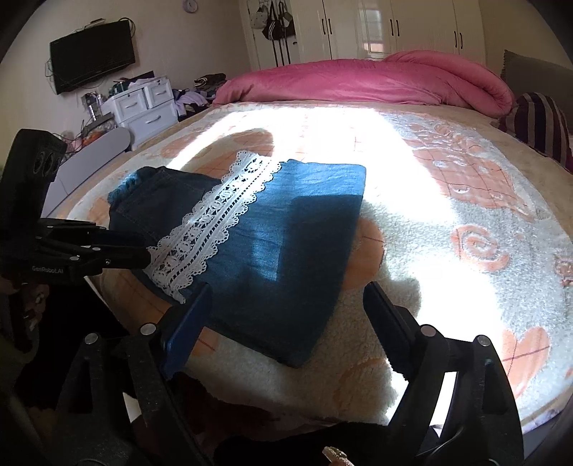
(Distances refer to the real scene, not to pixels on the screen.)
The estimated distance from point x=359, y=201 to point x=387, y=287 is 9.7 centimetres.
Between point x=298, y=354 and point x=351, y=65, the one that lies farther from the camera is point x=351, y=65.
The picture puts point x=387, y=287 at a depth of 15.4 centimetres.
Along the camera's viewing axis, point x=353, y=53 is 192.4 centimetres out.
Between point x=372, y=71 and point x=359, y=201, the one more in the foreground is point x=359, y=201.
